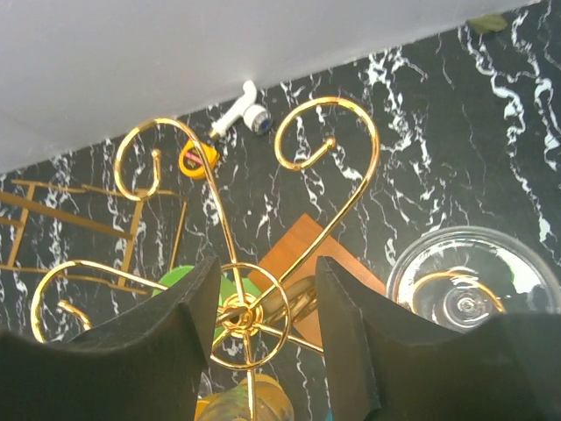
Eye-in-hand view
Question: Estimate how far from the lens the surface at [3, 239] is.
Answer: ~70.0 cm

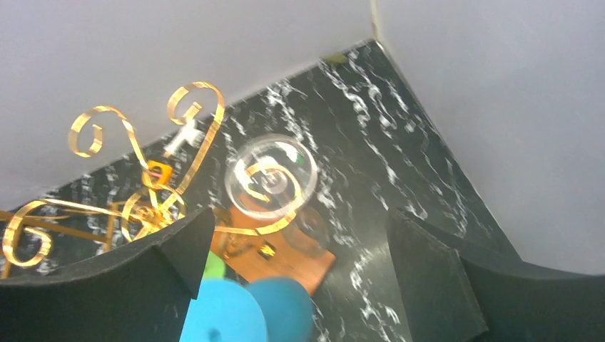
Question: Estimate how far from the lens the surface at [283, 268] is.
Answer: ~52.4 cm

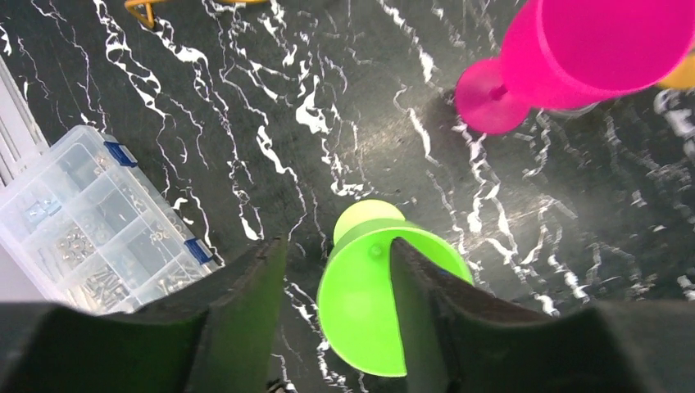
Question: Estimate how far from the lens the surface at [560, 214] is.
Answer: ~34.7 cm

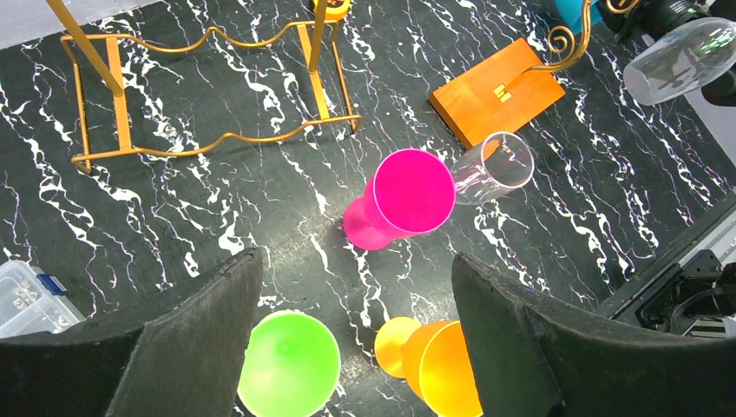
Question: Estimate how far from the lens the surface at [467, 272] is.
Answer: ~12.8 cm

